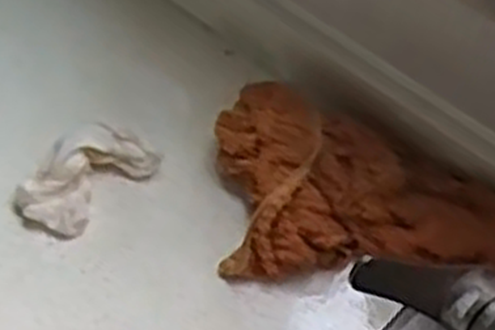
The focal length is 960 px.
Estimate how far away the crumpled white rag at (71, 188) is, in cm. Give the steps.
Edges: (28, 221), (135, 135)
True size: about 8.8 cm
Apparent size = sqrt((135 - 28)^2 + (221 - 135)^2) = 137 px
Distance from the camera = focal length * true size / apparent size = 960 * 8.8 / 137 = 61.7 cm
